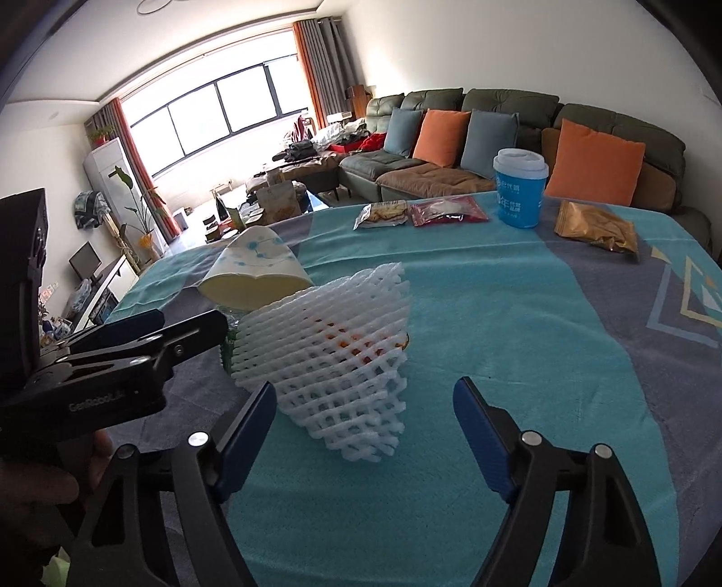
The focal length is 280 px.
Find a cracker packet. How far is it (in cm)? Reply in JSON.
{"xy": [384, 215], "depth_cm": 29.9}
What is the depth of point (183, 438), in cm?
14.8
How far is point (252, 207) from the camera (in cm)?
122.8
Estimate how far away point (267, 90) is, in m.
3.47
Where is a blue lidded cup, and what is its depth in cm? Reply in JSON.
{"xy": [519, 190], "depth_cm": 22.3}
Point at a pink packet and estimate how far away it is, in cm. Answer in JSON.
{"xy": [447, 210], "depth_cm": 28.8}
